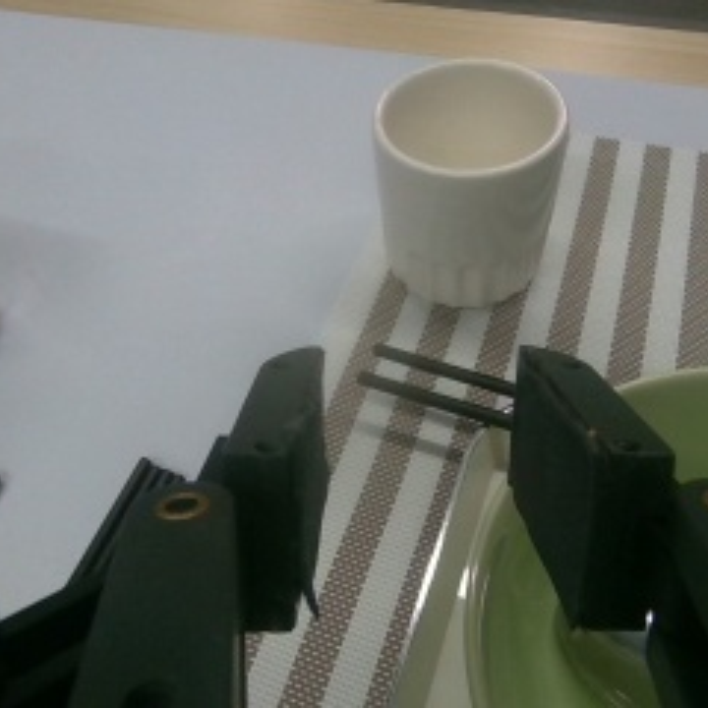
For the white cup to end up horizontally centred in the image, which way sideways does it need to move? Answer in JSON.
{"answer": "left"}
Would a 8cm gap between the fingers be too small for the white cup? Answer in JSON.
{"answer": false}
